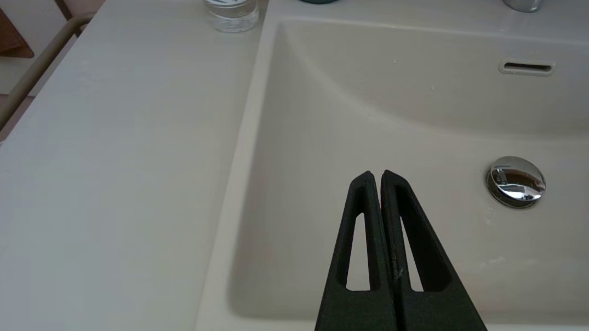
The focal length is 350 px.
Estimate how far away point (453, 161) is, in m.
0.46
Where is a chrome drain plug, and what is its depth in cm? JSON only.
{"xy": [516, 182], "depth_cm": 42.9}
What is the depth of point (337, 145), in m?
0.43
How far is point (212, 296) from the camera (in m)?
0.20
